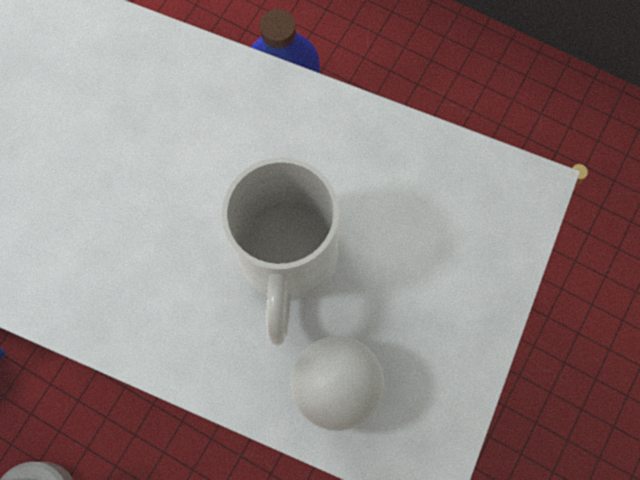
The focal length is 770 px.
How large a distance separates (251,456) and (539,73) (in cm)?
52.4

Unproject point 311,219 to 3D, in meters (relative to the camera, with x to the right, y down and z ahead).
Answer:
(-0.006, -0.014, 0.526)

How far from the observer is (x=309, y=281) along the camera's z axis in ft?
1.564

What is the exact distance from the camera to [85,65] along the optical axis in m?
0.566

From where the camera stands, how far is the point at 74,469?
764mm

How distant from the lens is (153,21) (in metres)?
0.575

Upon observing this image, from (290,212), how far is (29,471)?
40.2 cm

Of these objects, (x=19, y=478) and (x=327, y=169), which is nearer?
(x=327, y=169)

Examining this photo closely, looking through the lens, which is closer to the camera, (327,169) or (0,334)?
(327,169)

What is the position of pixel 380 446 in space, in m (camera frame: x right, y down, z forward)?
(0.038, 0.130, 0.488)

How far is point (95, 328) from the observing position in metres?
0.512

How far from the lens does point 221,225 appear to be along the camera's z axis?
1.741 feet

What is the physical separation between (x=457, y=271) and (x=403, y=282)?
3.7 centimetres

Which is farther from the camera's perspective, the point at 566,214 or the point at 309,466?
the point at 566,214

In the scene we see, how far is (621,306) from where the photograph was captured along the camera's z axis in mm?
801

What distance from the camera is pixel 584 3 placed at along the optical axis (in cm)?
79.5

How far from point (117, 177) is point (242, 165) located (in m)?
0.088
